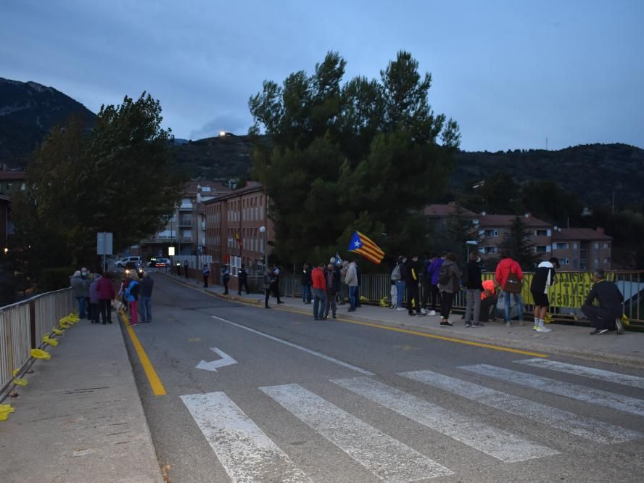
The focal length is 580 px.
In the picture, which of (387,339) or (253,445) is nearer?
(253,445)

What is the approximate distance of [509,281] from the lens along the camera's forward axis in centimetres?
1316

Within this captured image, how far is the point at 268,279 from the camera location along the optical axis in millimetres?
27396

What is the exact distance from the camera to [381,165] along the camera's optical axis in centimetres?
3137

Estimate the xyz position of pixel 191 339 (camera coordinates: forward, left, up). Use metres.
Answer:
(14.11, 3.15, -2.36)

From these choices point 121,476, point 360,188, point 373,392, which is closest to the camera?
point 121,476

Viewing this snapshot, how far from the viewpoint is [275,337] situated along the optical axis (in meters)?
13.8

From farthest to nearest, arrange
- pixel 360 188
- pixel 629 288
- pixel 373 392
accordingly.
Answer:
pixel 360 188 > pixel 629 288 > pixel 373 392

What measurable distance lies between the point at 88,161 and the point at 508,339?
28019 millimetres

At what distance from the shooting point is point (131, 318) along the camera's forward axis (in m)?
19.5

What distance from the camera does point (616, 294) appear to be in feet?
37.3

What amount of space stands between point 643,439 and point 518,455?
132 centimetres

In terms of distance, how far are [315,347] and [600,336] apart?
5507 mm

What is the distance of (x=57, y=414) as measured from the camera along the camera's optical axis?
6611mm

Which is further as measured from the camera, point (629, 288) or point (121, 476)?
point (629, 288)

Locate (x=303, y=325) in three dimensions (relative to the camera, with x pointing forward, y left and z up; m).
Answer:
(16.56, 0.52, -2.39)

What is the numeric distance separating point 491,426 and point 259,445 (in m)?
2.34

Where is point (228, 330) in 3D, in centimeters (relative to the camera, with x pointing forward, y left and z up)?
(1599, 255, -243)

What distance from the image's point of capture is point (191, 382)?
337 inches

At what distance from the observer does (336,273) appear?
20413 millimetres

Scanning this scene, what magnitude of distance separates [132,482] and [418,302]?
13442mm

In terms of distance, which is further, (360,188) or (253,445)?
(360,188)

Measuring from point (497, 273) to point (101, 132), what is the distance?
92.7 feet
